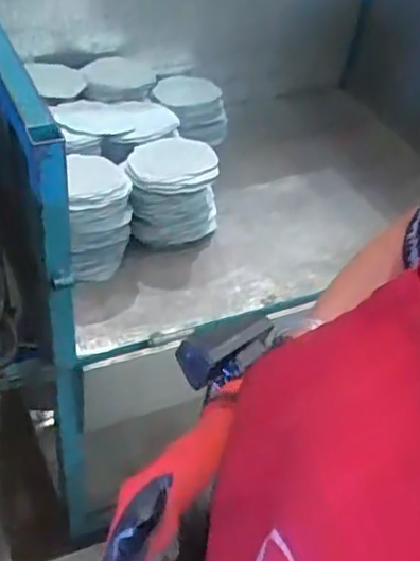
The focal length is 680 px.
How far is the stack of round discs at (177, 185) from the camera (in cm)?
128.0
